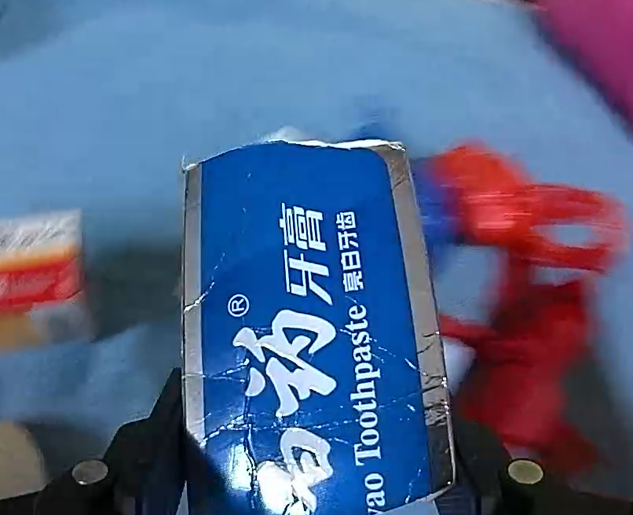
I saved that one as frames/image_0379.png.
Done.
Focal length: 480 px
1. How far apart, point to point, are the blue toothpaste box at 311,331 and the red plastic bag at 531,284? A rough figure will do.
~21 cm.
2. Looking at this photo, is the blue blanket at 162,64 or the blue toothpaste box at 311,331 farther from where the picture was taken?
The blue blanket.
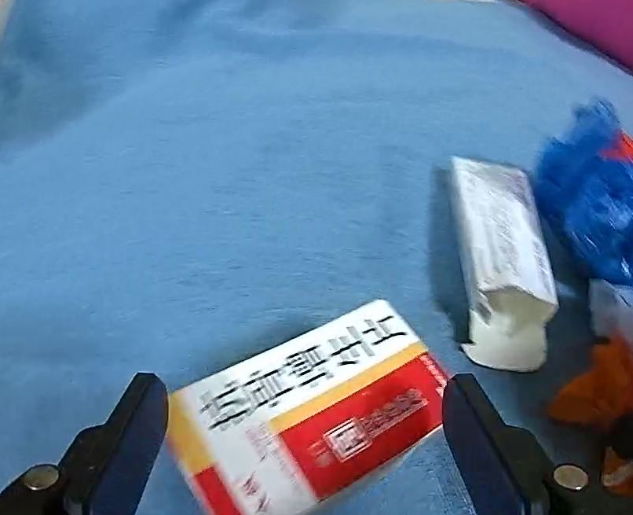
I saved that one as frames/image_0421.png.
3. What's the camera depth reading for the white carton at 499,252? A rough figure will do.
~22 cm.
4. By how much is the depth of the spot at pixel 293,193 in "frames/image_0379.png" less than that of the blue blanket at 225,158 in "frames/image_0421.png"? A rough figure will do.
18 cm.
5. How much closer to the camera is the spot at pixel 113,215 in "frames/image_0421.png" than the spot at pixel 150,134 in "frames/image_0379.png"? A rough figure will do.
6 cm.
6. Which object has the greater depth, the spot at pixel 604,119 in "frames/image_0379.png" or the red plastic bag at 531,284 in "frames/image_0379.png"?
The spot at pixel 604,119 in "frames/image_0379.png".
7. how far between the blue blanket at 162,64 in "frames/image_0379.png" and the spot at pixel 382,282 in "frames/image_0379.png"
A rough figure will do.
~33 cm.
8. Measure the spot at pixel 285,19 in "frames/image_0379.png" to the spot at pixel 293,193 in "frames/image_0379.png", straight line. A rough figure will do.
~38 cm.
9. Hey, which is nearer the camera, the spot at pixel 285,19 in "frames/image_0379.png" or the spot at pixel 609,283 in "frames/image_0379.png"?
The spot at pixel 609,283 in "frames/image_0379.png".
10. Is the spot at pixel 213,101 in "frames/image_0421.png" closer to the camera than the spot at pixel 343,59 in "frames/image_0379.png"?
Yes.
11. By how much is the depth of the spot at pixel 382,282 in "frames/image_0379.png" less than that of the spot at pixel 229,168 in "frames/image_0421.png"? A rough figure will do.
18 cm.
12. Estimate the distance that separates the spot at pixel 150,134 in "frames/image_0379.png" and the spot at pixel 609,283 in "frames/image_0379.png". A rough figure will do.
~32 cm.
